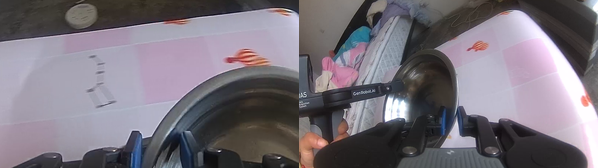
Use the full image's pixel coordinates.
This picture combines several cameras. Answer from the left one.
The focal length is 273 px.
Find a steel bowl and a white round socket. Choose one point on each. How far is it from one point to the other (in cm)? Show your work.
Steel bowl: at (278, 128), depth ≈ 16.9 cm
White round socket: at (81, 15), depth ≈ 104.6 cm
Difference across the image ≈ 48.4 cm
Depth difference = 104.6 − 16.9 = 87.7 cm
Distance = √(difference across the image² + depth difference²) = √(48.4² + 87.7²) = 100.2 cm
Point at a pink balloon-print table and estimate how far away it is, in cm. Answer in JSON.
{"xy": [42, 106], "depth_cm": 30.2}
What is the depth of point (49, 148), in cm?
27.2
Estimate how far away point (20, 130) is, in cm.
28.3
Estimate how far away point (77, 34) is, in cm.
37.1
